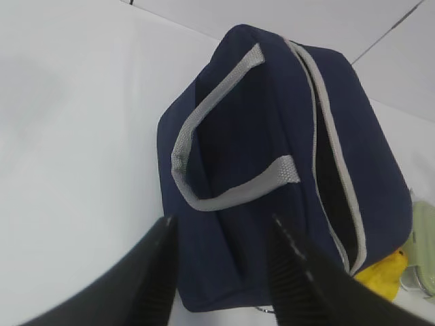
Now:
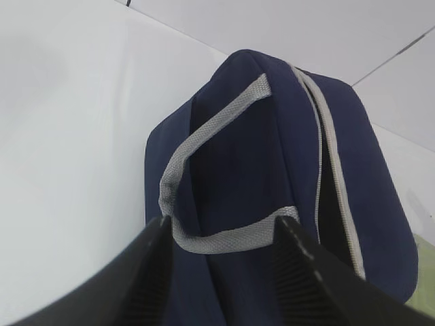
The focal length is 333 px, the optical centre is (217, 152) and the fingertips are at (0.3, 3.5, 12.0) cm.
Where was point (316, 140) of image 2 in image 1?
[309, 101]
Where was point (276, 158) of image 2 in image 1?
[272, 116]
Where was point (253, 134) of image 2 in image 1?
[251, 99]
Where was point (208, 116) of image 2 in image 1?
[210, 89]
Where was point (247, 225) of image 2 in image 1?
[251, 179]
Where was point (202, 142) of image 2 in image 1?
[206, 113]
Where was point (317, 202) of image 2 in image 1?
[314, 156]
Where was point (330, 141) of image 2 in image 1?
[323, 101]
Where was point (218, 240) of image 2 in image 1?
[226, 197]
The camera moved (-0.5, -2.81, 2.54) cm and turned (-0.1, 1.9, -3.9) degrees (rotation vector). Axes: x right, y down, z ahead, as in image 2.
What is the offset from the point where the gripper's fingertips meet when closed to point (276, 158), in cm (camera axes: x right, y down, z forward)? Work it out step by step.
In image 1: (272, 116)
Lens distortion: small
With the camera's turn undone = (272, 116) rotated by (0.1, -1.9, 3.9) degrees = (263, 119)
Disparity in y = 119 − 158 = -39 px
Pixels from centre = 119 − 152 = -33 px
Depth = (focal length × move down − pixels from centre × move ahead) ÷ disparity = (333 × (-2.81) − (-33) × 2.54) ÷ (-39) = (-935.73 − (-83.82)) ÷ (-39) = -851.91 ÷ (-39) = 21.8 cm
Right of the camera = (x − centre x) × depth ÷ focal length = (276 − 217) × 21.8 ÷ 333 = 3.9 cm
Down from the camera = (y − centre y) × depth ÷ focal length = (158 − 152) × 21.8 ÷ 333 = 0.4 cm
From the fingertips = (right, down, depth) − fingertips = (3.9, 0.4, 21.8) − (0.3, 3.5, 12.0) = (3.6, -3.1, 9.8) cm
Would closing now pinch that exact spot? no
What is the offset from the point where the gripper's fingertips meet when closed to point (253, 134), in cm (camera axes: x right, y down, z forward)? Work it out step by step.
In image 1: (251, 99)
Lens distortion: small
With the camera's turn undone = (251, 99) rotated by (0.1, -1.9, 3.9) degrees = (243, 101)
Disparity in y = 101 − 134 = -33 px
Pixels from centre = 101 − 152 = -51 px
Depth = (focal length × move down − pixels from centre × move ahead) ÷ disparity = (333 × (-2.81) − (-51) × 2.54) ÷ (-33) = (-935.73 − (-129.54)) ÷ (-33) = -806.19 ÷ (-33) = 24.4 cm
Right of the camera = (x − centre x) × depth ÷ focal length = (253 − 217) × 24.4 ÷ 333 = 2.6 cm
Down from the camera = (y − centre y) × depth ÷ focal length = (134 − 152) × 24.4 ÷ 333 = -1.3 cm
From the fingertips = (right, down, depth) − fingertips = (2.6, -1.3, 24.4) − (0.3, 3.5, 12.0) = (2.3, -4.8, 12.4) cm
Would closing now pinch that exact spot? no
